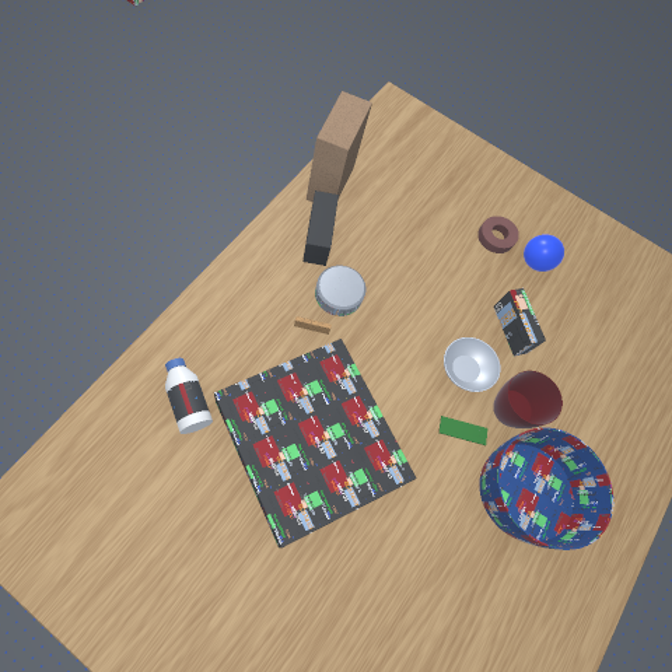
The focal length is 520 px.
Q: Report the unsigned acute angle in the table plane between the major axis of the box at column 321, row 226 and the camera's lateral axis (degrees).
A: approximately 83 degrees
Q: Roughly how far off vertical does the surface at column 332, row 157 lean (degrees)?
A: approximately 0 degrees
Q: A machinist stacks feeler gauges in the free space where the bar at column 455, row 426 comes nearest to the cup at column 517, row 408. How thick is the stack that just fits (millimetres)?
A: approximately 24 mm
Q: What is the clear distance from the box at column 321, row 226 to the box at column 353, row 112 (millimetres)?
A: approximately 9 mm
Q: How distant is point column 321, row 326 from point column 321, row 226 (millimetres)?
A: approximately 177 mm
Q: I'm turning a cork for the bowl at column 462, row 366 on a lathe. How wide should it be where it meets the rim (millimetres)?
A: approximately 91 mm
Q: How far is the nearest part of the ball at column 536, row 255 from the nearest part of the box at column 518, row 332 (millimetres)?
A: approximately 79 mm
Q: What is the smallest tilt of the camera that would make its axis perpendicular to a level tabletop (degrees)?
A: approximately 24 degrees
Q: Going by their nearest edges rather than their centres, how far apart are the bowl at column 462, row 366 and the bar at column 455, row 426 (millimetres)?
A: approximately 50 mm
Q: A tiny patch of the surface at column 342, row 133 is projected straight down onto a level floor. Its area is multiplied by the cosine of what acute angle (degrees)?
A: approximately 0 degrees
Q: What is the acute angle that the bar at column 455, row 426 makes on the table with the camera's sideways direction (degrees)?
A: approximately 12 degrees
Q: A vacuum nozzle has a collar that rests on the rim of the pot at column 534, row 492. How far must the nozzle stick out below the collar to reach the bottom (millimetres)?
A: approximately 80 mm
